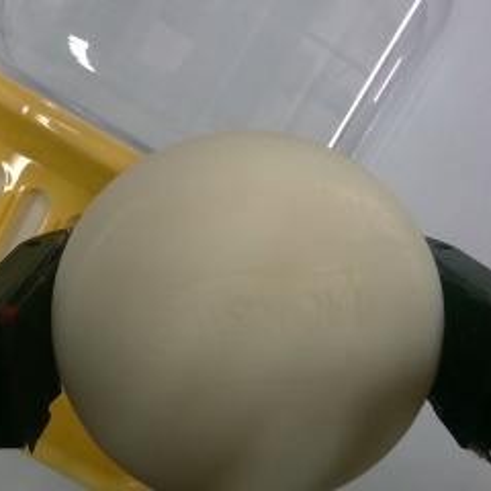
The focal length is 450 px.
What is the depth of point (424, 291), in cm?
7.3
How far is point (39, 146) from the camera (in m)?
0.138
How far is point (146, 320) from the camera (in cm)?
6.9
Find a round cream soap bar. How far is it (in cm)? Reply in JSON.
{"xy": [248, 303], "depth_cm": 6.7}
